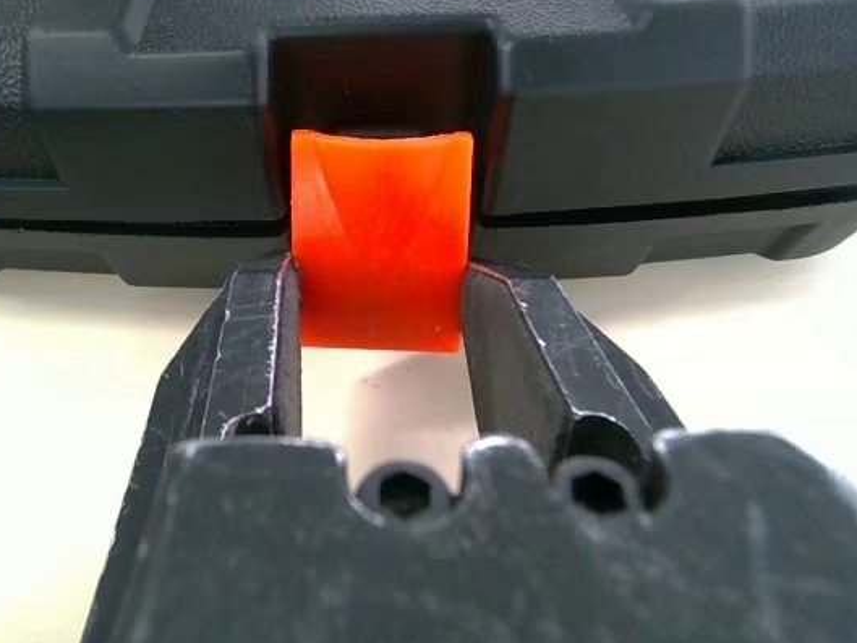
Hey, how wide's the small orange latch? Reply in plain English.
Around 27 mm across.

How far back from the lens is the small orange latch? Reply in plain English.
Close to 97 mm.

